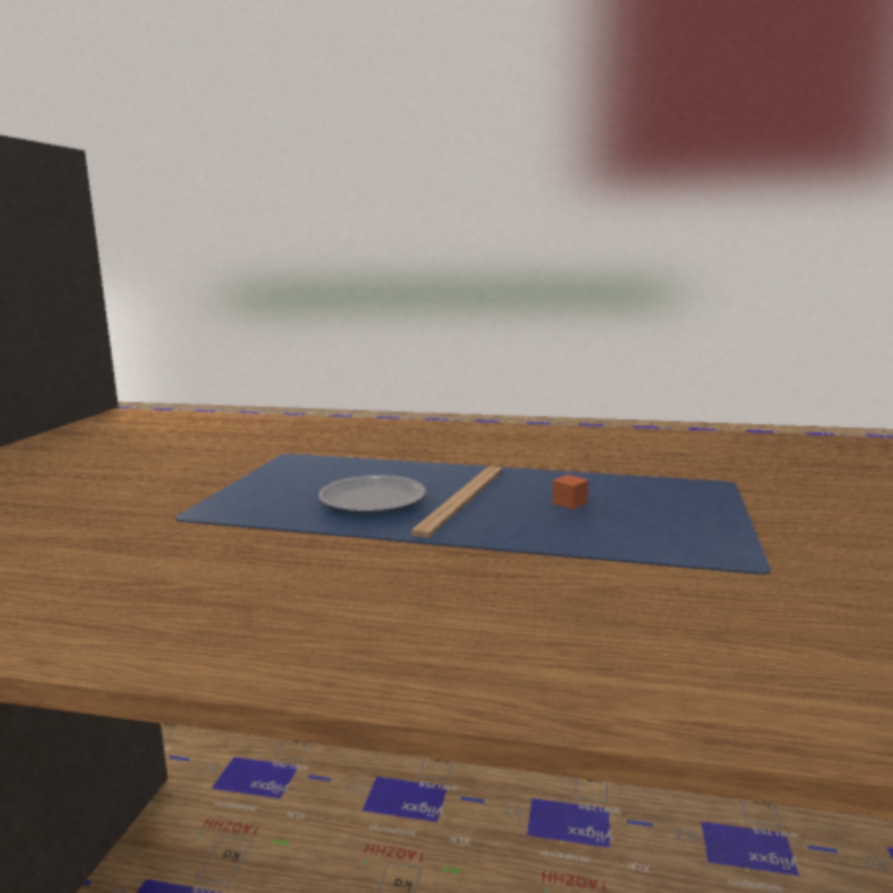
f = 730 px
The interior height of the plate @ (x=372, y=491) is 0.010 m.
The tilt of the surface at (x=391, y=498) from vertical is 86°.
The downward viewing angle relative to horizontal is 15°.
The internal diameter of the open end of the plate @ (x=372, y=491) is 0.128 m.
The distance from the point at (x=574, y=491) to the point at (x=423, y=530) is 0.201 m.
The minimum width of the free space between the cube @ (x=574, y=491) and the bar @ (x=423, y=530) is 0.101 m.
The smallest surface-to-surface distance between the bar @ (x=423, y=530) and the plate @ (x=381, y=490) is 0.029 m.
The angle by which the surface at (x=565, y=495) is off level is 90°.
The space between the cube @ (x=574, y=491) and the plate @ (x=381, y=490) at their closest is 0.161 m.
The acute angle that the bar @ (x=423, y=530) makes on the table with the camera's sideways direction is 68°.
